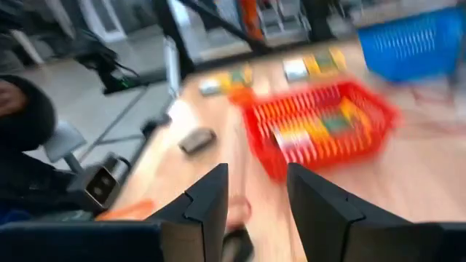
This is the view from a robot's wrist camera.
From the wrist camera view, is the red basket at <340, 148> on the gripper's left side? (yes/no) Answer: No.
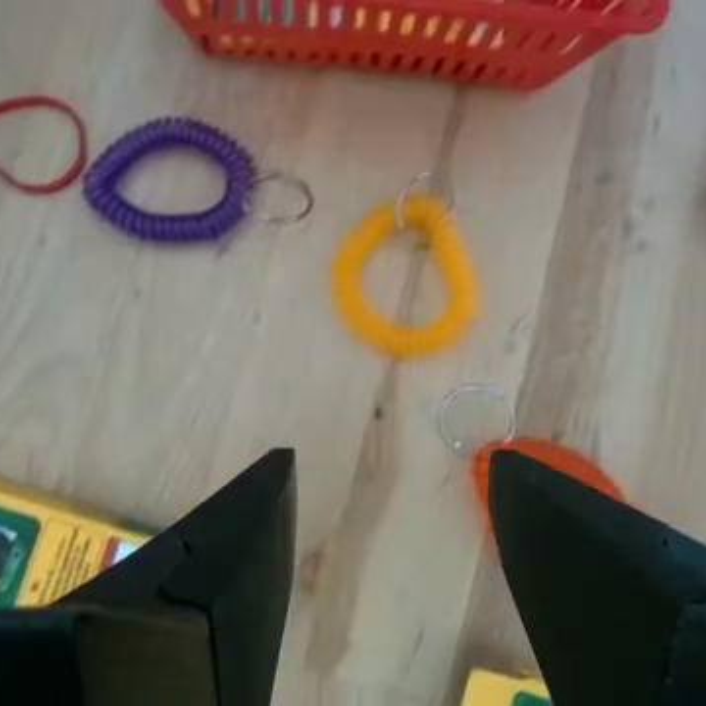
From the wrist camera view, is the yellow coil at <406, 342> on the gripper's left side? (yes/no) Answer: No.
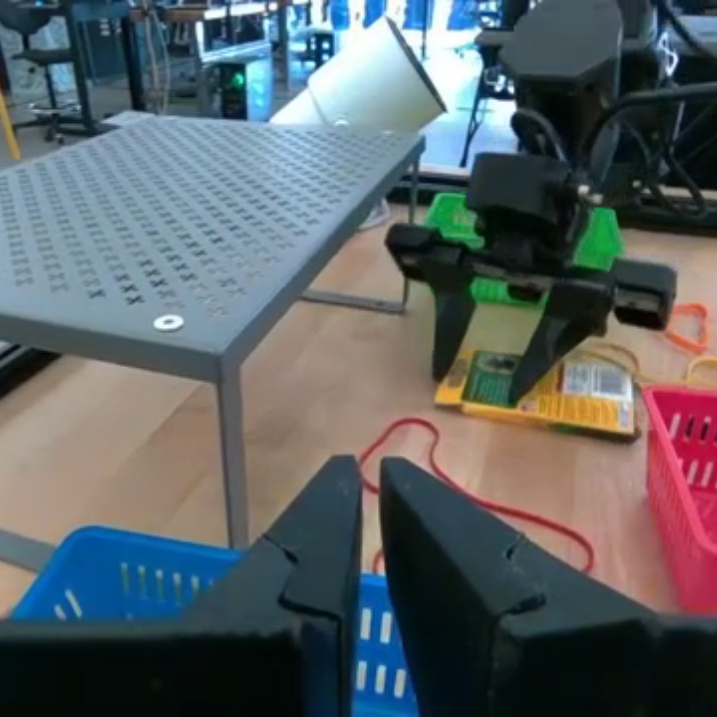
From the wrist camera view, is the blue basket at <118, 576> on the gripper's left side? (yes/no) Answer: Yes.
